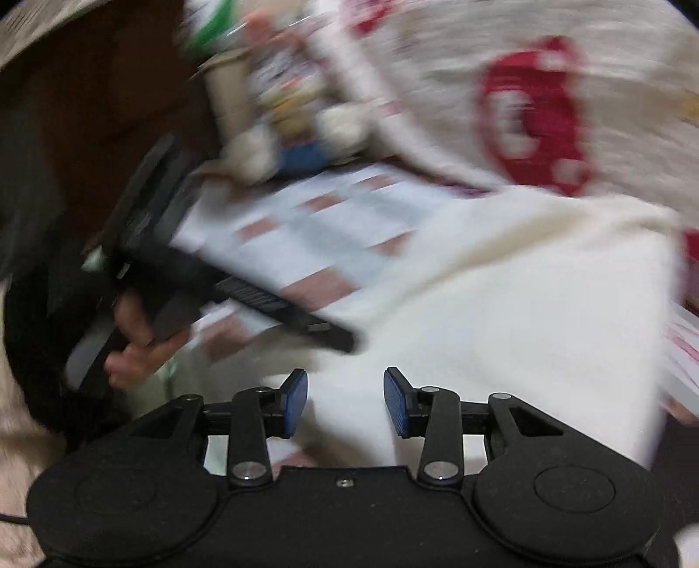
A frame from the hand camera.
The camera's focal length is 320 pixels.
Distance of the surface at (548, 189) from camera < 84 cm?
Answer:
Yes.
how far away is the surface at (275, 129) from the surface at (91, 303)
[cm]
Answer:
60.5 cm.
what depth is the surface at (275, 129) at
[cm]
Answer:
63.3 cm.
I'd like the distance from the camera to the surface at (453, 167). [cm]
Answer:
56.0 cm.
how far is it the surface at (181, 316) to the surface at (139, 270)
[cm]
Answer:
4.2 cm.
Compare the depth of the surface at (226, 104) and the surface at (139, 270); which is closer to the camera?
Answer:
The surface at (139, 270).
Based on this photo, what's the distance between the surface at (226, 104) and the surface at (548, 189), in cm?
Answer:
79.7 cm.
